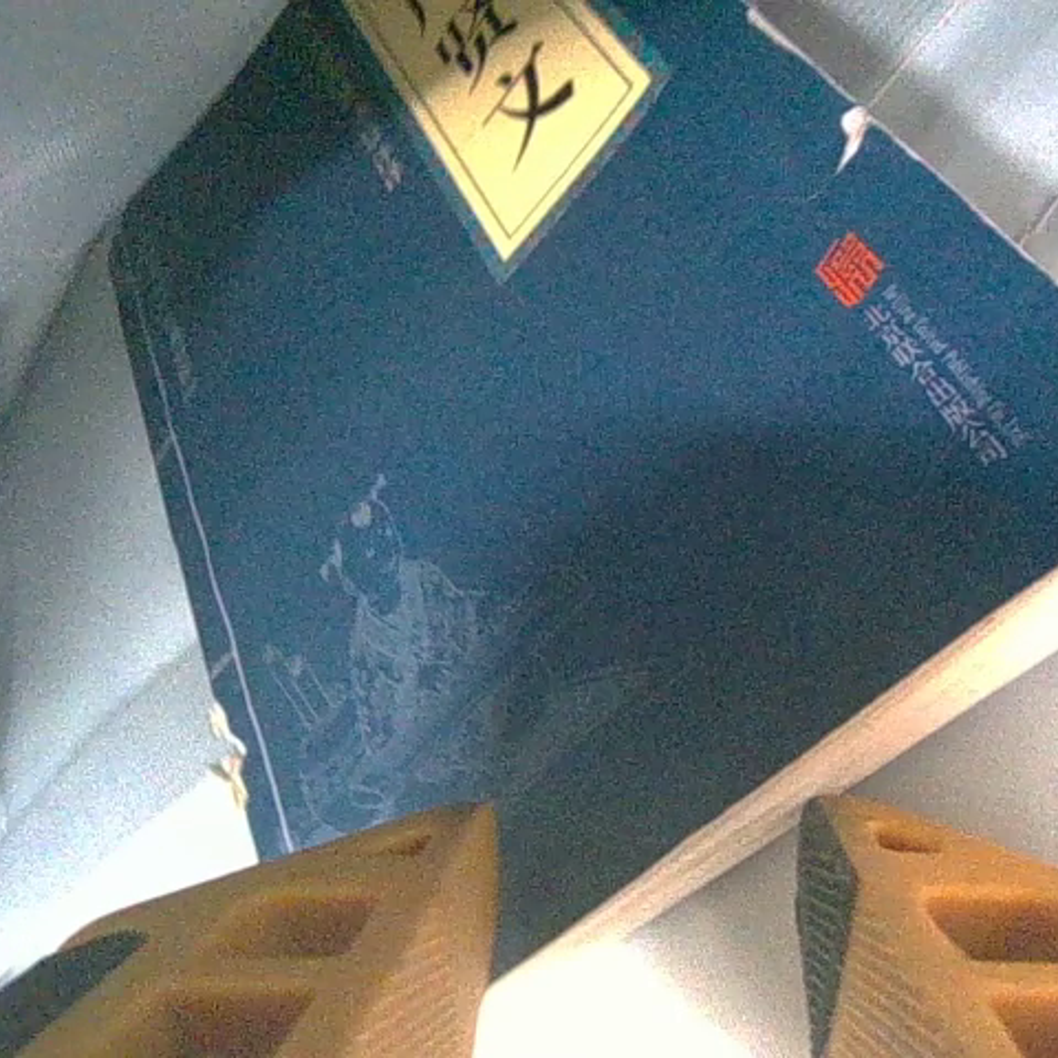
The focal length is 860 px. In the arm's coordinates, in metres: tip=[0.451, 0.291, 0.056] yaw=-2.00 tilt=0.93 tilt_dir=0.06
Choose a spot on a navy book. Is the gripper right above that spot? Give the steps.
Navy book: at (609, 441)
Going straight down, the gripper lands at: (665, 853)
Error right in the picture ≈ 0.000 m
Error up in the picture ≈ 0.045 m
Picture right, in the arm's axes = (cos(yaw), sin(yaw)) = (cos(-2.00), sin(-2.00)) = (-0.416, -0.909)
Picture up, in the arm's axes = (-sin(yaw), cos(yaw)) = (0.909, -0.416)
Move = error right × picture right + error up × picture up = 0.000 × (-0.416, -0.909) + 0.045 × (0.909, -0.416) = (0.041, -0.019) m
Target = tip + move = (0.451, 0.291) + (0.041, -0.019) = (0.492, 0.272) m
Length of the move = √(0.041² + (-0.019)²) = 0.045 m
Lined up (within 0.02 m)? 0.045 ≥ 0.02, so no
